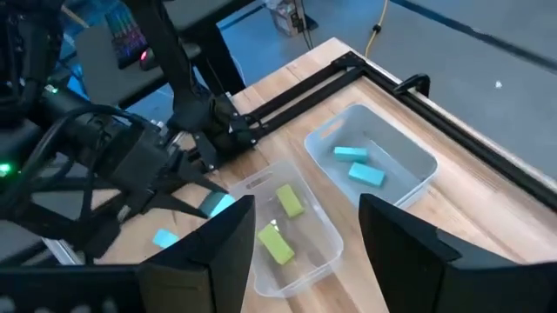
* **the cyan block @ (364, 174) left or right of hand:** right
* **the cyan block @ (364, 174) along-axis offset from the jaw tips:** 37.4 cm
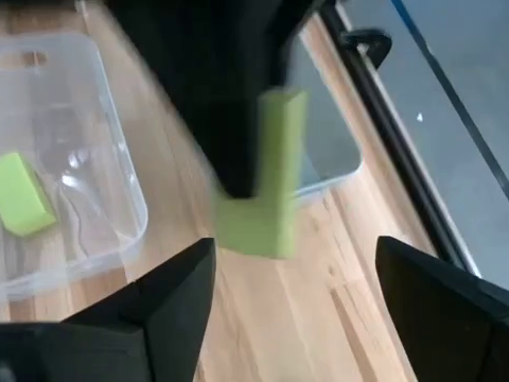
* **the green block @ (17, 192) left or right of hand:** left
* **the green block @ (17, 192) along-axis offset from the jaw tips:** 15.8 cm
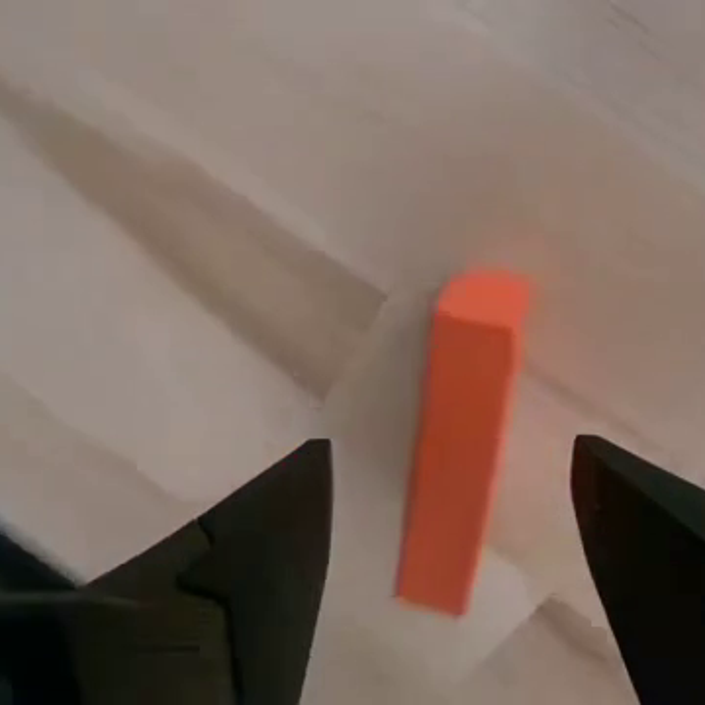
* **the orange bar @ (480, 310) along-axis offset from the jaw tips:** 0.7 cm
